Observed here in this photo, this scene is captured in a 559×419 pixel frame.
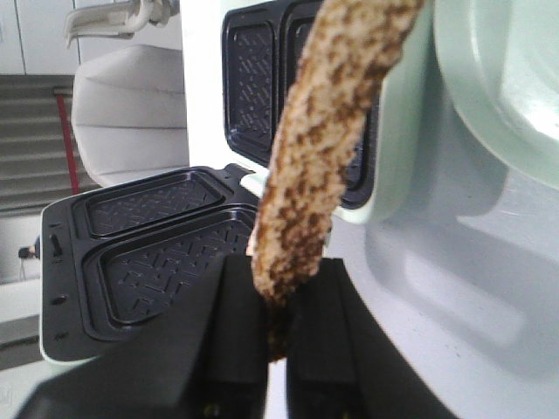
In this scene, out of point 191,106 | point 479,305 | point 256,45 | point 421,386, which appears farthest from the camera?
point 191,106

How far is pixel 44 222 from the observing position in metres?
0.355

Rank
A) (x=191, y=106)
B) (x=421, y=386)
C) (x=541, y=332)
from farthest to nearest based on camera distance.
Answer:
(x=191, y=106) > (x=541, y=332) > (x=421, y=386)

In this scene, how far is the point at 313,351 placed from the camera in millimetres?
78

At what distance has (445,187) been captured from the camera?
28.6cm

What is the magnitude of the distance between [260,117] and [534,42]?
23.0 centimetres

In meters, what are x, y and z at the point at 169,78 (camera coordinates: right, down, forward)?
(-0.315, -0.317, 1.217)

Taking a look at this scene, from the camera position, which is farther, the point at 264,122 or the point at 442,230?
the point at 264,122

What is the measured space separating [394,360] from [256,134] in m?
0.343

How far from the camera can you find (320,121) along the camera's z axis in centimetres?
8.2

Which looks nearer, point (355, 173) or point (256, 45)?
point (355, 173)

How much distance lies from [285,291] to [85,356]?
150 millimetres

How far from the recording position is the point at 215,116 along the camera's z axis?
2.205ft

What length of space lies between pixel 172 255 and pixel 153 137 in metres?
1.091

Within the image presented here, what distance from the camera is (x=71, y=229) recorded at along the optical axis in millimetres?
334

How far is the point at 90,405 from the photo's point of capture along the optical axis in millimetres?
58

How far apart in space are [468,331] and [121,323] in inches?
8.45

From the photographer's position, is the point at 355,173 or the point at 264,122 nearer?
the point at 355,173

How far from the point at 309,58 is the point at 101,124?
1308mm

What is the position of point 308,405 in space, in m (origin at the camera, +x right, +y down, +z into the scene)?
(0.005, 0.038, 0.075)

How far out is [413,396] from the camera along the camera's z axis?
69 mm

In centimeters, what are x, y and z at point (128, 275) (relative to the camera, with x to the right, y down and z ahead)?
(-9.5, 5.4, 27.1)

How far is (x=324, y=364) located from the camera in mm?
75
